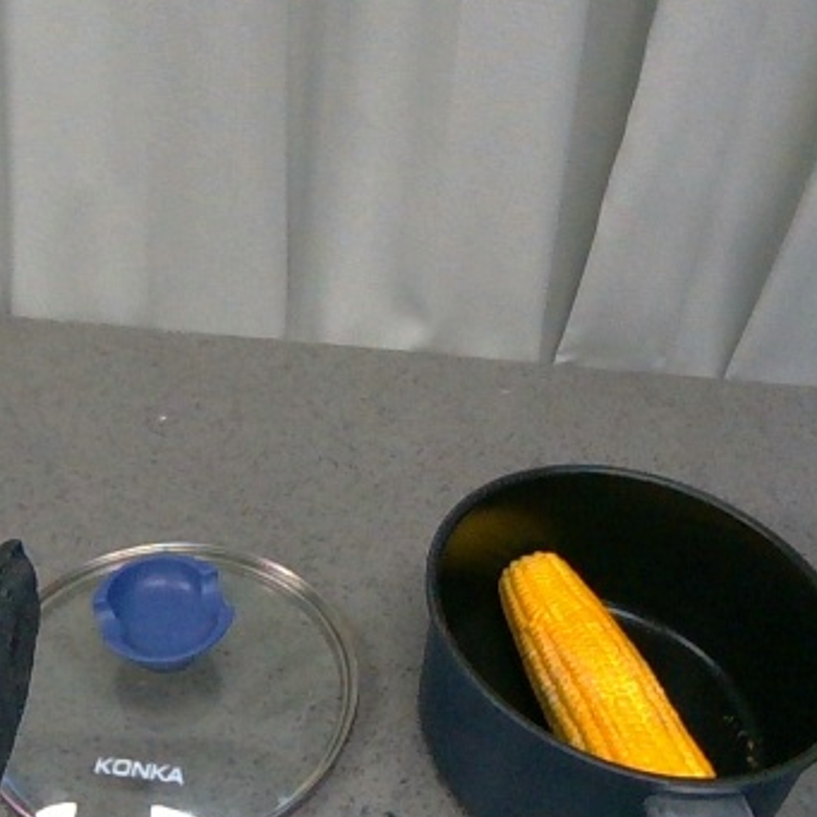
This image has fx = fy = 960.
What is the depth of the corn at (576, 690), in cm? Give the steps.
Physical size ≈ 4.6 cm
Opposite edges: (544, 711), (638, 653)
Size in pixels = √((638 - 544)² + (711 - 653)²) = 110 px
Depth = focal length × physical size / size in pixels = 960 × 4.6 / 110 = 40.1 cm
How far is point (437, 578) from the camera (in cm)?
39.5
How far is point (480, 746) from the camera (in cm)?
36.0
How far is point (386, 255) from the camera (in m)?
0.675
